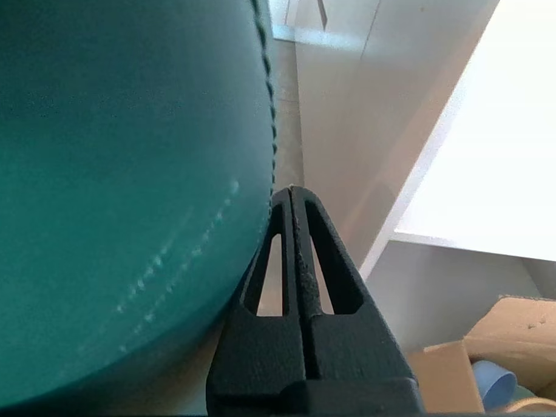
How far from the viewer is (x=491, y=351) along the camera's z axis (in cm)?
75.4

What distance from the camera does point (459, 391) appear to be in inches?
26.35

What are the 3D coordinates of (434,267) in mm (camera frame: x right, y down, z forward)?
(384, 144, 977)

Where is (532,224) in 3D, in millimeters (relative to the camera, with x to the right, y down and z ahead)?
(372, 23, 590)

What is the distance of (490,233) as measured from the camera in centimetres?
56.3

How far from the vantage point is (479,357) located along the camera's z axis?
77.1cm

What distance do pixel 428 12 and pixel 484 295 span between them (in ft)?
2.267

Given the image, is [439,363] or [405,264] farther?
[405,264]

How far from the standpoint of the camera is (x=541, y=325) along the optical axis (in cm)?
69.1

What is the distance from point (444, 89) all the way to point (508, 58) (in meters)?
0.066

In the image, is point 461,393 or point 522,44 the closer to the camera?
point 522,44

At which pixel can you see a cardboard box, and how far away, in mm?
(532, 357), 763 mm

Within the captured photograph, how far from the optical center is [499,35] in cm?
36.9

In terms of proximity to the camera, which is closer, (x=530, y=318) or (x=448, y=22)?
(x=448, y=22)

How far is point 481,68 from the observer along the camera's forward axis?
0.396 meters

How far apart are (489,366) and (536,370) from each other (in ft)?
0.464

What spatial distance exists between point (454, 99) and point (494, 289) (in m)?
0.703

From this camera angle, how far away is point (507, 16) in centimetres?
35.5
